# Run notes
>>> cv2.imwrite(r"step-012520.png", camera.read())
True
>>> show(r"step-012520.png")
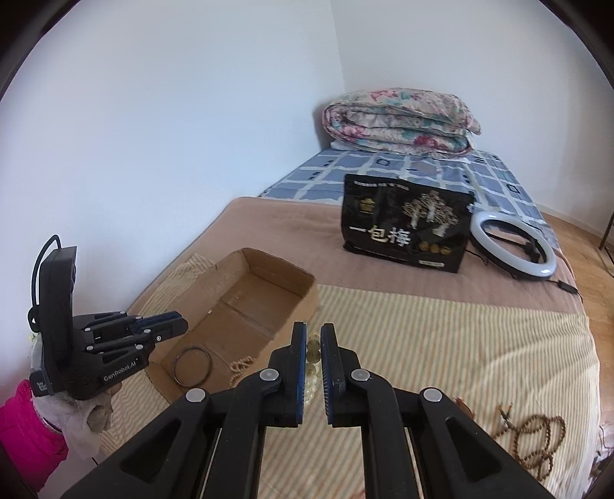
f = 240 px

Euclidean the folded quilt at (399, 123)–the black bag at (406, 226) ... 78.9 cm
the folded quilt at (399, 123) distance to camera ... 86.6 cm
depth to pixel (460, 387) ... 22.9 cm
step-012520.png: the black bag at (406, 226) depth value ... 38.3 cm
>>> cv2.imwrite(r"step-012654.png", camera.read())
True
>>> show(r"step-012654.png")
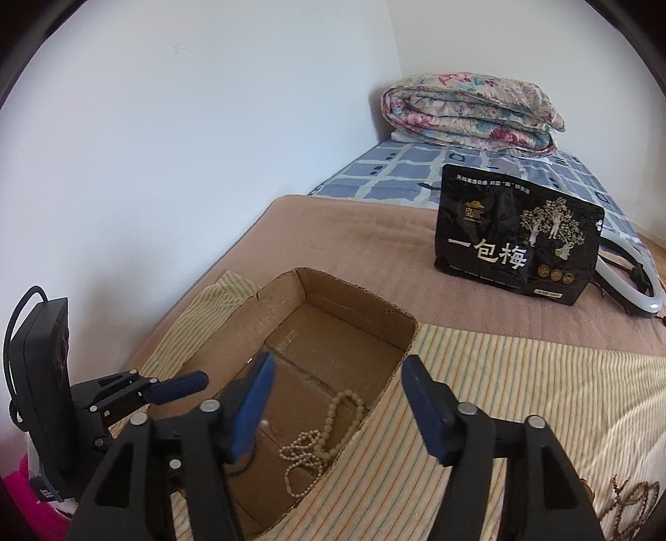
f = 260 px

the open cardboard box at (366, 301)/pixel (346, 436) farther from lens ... The open cardboard box at (366, 301)
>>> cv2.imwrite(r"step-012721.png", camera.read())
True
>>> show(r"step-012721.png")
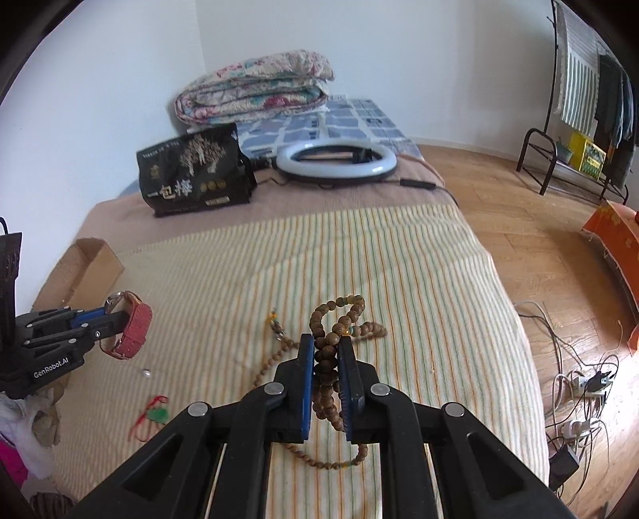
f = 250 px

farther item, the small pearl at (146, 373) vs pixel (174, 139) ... Pixel (174, 139)
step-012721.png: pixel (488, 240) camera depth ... 78.3 cm
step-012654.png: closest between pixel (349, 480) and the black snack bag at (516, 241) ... Pixel (349, 480)
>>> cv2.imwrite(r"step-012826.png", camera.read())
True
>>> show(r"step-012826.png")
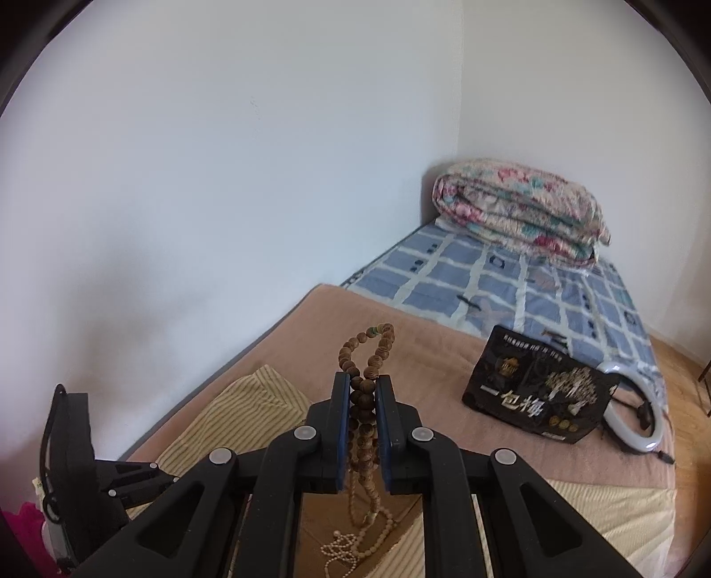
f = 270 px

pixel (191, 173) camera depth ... 28.7 cm
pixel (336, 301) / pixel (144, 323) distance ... 39.4 cm
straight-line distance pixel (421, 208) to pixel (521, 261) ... 45.5 cm
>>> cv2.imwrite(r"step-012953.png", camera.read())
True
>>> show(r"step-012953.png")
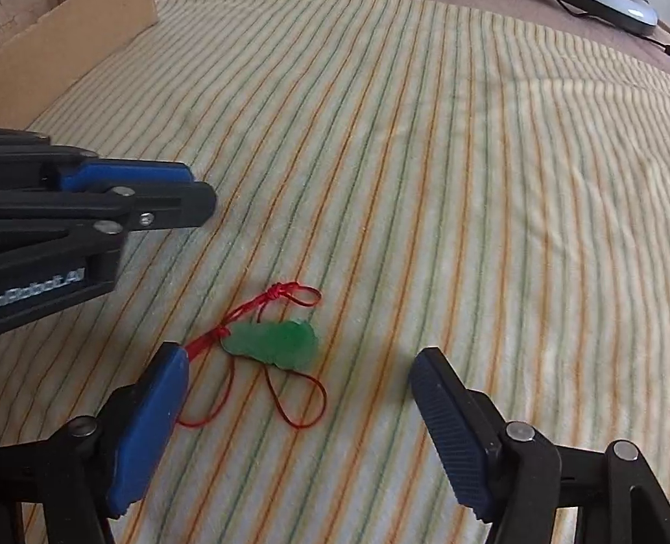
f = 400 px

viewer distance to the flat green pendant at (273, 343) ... 12.7 cm
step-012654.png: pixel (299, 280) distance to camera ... 31.2 cm
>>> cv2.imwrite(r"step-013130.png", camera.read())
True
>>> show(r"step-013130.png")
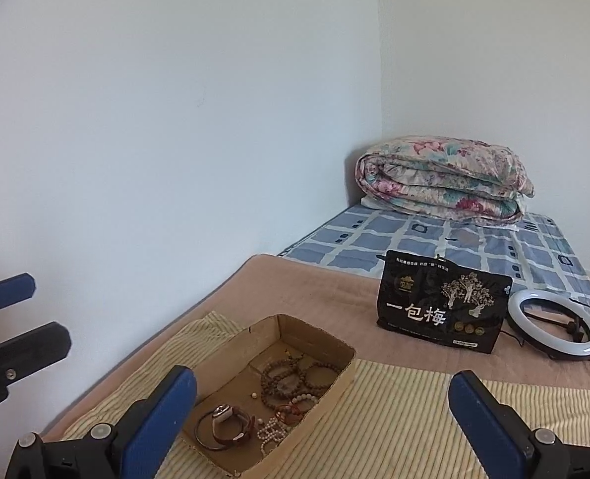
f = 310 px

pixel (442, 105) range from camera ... 137.5 cm
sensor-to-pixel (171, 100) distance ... 52.9 cm
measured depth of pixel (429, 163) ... 108.6 cm
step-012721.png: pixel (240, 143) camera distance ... 71.7 cm
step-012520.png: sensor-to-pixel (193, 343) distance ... 33.5 cm
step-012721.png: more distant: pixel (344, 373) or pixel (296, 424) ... Pixel (344, 373)
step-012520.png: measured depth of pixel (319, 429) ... 23.0 cm
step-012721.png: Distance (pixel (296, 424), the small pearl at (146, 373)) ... 24.8 cm
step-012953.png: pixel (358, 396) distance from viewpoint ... 12.1 cm
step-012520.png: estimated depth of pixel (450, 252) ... 35.4 cm
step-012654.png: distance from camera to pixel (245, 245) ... 48.3 cm
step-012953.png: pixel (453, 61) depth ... 21.1 cm
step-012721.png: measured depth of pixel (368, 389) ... 7.5 cm
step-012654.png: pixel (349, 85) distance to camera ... 68.3 cm
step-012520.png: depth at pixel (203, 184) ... 57.1 cm
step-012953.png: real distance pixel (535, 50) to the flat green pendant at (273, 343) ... 26.2 cm
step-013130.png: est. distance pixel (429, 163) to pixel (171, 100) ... 94.3 cm
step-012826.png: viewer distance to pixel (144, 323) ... 30.2 cm
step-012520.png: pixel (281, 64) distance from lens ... 66.9 cm
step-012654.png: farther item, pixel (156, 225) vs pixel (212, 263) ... Pixel (212, 263)
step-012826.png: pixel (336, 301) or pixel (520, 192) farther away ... Pixel (520, 192)
